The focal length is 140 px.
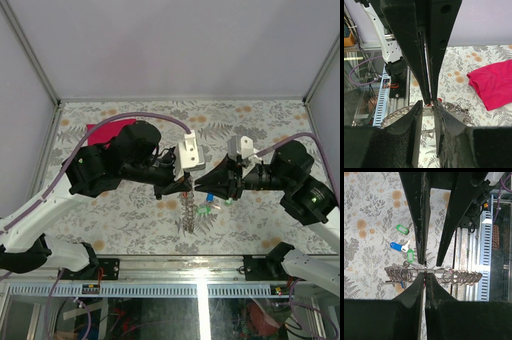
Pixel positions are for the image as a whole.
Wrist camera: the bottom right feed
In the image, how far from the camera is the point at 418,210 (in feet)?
0.317

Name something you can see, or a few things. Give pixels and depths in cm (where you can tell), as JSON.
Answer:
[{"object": "keyring", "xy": [399, 273]}, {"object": "keys", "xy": [396, 246], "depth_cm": 50.3}, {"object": "table", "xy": [350, 207], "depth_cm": 54.3}]

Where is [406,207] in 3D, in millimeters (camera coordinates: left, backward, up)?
(85, -532, 188)

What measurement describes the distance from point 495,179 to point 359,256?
1.664ft

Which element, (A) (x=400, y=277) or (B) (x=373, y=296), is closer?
(A) (x=400, y=277)

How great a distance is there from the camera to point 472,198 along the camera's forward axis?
0.088 meters

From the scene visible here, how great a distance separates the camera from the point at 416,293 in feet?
0.276

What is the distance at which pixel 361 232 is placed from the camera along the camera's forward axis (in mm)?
526

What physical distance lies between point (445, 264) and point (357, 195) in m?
0.448

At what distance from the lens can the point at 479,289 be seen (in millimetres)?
476

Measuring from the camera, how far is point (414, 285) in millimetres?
101

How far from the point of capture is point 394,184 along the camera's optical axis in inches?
21.61

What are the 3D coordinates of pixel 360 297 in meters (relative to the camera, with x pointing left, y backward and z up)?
(0.247, -0.491, -0.152)

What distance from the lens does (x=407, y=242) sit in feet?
1.678

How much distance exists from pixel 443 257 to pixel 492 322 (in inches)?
3.66

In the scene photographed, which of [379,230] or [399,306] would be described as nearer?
[399,306]

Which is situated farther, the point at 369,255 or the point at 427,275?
the point at 369,255

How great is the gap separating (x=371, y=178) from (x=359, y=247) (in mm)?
291
